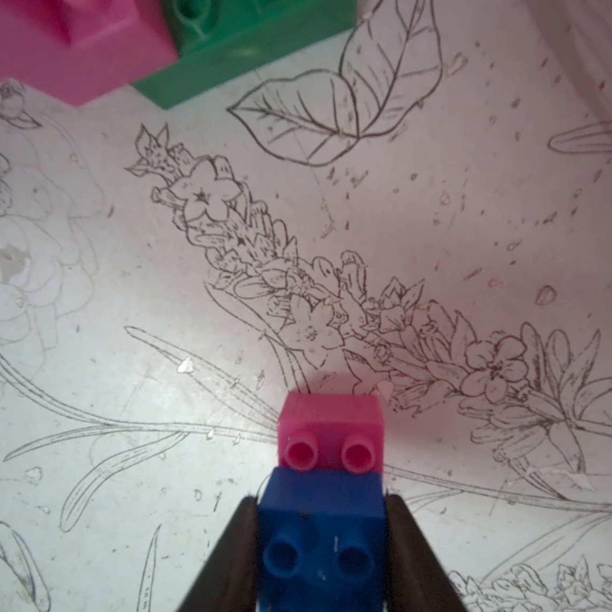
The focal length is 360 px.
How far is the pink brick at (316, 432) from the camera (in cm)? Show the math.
True size ≈ 3.1 cm
Endpoints: (277, 431), (384, 435)
Size in pixels = sqrt((384 - 277)^2 + (435 - 431)^2) = 107 px
Distance = focal length * true size / size in pixels = 360 * 3.1 / 107 = 10.4 cm
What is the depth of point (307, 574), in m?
0.085
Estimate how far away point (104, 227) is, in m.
0.120
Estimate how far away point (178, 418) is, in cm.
13.0
